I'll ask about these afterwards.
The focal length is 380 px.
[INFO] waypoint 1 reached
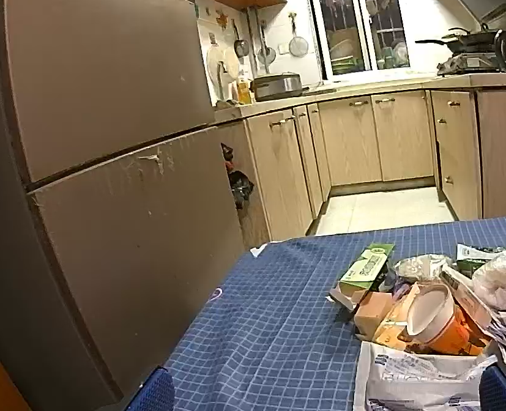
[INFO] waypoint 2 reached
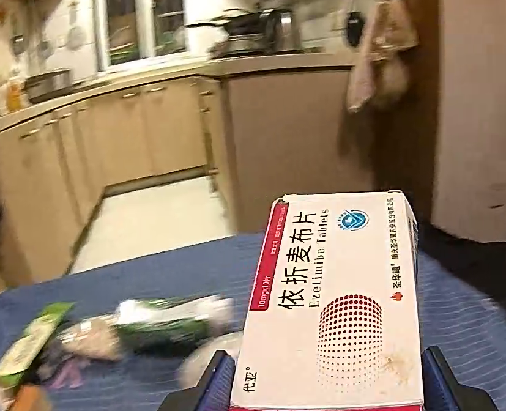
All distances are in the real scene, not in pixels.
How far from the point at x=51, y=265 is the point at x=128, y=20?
85.6 inches
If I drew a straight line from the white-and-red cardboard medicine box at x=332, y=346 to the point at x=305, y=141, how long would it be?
45.7 inches
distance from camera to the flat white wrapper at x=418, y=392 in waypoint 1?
9.4 inches
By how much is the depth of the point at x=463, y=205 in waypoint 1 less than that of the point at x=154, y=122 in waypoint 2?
40.9 inches
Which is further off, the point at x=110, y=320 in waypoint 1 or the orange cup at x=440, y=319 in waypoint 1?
the point at x=110, y=320 in waypoint 1
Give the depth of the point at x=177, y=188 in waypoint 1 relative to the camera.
30.8 inches
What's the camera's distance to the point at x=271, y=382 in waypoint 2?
4.1 inches
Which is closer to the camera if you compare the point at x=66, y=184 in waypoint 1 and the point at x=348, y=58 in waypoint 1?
the point at x=66, y=184 in waypoint 1
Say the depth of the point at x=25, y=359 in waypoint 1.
24.4 inches
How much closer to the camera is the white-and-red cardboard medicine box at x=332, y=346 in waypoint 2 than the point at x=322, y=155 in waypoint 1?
98.8 inches
